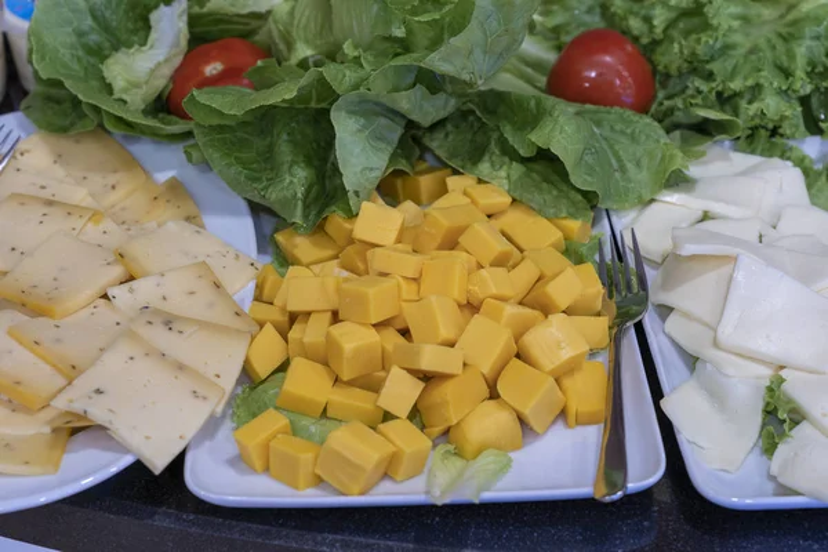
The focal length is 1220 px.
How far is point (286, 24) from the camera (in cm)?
84.9
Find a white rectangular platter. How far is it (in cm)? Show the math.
Location: (525, 479)
Endpoints: (189, 487), (657, 434)
Apparent size = sqrt((657 - 189)^2 + (487 - 434)^2) = 471 px
Real size ≈ 24.5 cm
Depth = focal length * real size / apparent size = 1220 * 24.5 / 471 = 63.5 cm
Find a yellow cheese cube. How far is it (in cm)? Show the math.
Location: (353, 458)
Endpoints: (319, 475), (388, 442)
Apparent size = sqrt((388 - 319)^2 + (475 - 442)^2) = 76 px
Real size ≈ 3.9 cm
Depth = focal length * real size / apparent size = 1220 * 3.9 / 76 = 62.6 cm
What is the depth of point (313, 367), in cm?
67.3
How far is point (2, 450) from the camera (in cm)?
62.1
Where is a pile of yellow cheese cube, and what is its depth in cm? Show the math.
Location: (422, 333)
Endpoints: (235, 435), (594, 269)
Apparent size = sqrt((594 - 235)^2 + (435 - 269)^2) = 396 px
Real size ≈ 22.1 cm
Depth = focal length * real size / apparent size = 1220 * 22.1 / 396 = 68.1 cm
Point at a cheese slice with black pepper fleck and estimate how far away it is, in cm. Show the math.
Location: (142, 399)
Endpoints: (79, 377), (204, 420)
Apparent size = sqrt((204 - 79)^2 + (420 - 377)^2) = 132 px
Real size ≈ 6.9 cm
Depth = focal length * real size / apparent size = 1220 * 6.9 / 132 = 63.8 cm
